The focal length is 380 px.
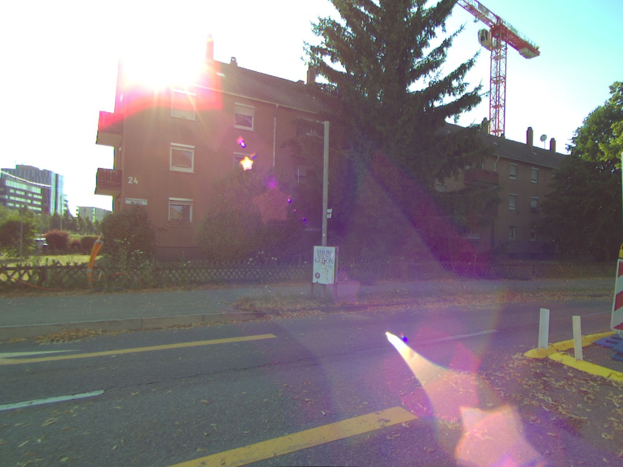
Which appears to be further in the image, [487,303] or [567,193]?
[567,193]

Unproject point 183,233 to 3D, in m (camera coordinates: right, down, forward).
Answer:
(-6.86, -0.01, 20.66)

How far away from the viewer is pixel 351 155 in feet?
59.6

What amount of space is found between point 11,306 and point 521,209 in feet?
129

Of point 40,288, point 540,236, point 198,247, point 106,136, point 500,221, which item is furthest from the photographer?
point 540,236

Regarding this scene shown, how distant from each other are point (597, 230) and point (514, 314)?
2638 centimetres

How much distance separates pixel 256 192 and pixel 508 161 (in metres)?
27.9

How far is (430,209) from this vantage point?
17.2 m

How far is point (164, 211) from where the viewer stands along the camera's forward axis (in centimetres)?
2017

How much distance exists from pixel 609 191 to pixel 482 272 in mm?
19258

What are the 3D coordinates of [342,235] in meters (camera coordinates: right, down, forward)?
(1.35, 0.08, 16.94)

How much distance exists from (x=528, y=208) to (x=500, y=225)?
464 centimetres

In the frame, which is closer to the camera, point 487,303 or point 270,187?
point 487,303

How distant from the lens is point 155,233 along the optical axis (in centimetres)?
1997

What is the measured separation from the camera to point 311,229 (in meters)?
24.7

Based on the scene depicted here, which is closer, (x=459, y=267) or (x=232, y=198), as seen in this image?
(x=459, y=267)

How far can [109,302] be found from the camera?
7608 millimetres

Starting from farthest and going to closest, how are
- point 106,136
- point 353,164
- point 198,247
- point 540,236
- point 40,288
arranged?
point 540,236 → point 106,136 → point 198,247 → point 353,164 → point 40,288

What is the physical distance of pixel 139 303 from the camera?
7.67 m

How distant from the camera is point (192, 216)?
68.6 ft

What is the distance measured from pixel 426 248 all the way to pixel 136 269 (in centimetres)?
1097

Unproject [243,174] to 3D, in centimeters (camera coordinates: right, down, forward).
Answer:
(-314, -265, 1790)

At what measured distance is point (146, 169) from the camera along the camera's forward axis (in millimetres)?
19738
